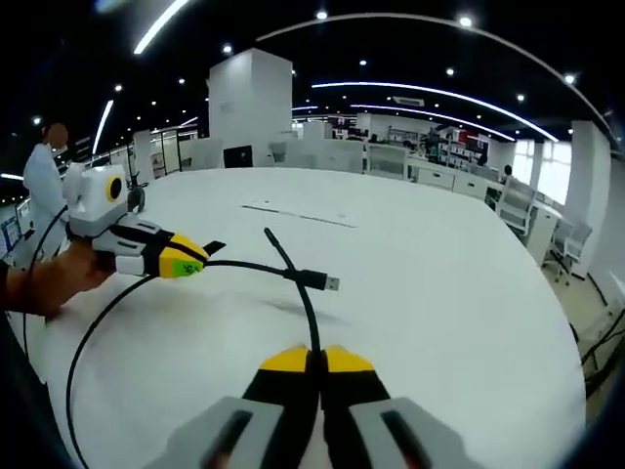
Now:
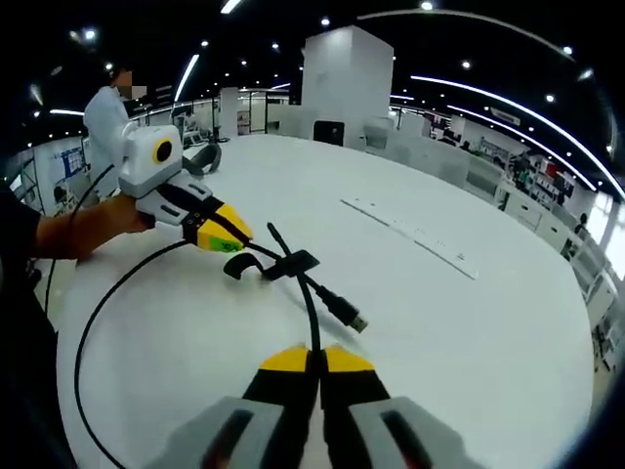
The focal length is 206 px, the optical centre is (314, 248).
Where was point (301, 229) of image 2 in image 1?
[212, 230]
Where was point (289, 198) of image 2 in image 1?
[203, 214]
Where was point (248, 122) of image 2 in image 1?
[163, 164]
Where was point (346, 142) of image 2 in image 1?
[255, 162]
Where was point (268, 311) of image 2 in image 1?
[194, 277]
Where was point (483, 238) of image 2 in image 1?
[371, 201]
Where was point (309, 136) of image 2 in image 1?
[220, 165]
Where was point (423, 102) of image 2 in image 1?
[327, 107]
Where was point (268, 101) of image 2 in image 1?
[178, 138]
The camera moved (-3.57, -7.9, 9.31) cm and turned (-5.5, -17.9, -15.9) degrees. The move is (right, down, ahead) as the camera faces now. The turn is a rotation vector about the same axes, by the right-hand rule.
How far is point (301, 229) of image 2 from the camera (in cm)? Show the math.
Same point in image 1: (212, 230)
Lens distortion: too large to triangulate
Depth ≈ 30.4 cm
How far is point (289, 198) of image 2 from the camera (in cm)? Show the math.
Same point in image 1: (203, 214)
Lens distortion: too large to triangulate
Depth ≈ 39.3 cm
